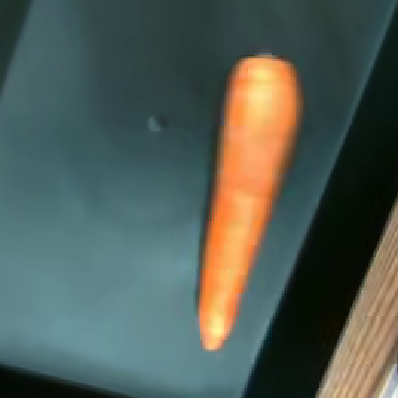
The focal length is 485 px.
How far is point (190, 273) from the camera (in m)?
0.219
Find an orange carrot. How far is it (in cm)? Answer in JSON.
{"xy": [247, 192], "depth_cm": 20.9}
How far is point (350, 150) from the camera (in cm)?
21.8
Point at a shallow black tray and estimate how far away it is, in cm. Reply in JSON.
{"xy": [73, 111], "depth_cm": 20.3}
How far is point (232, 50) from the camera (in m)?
0.209
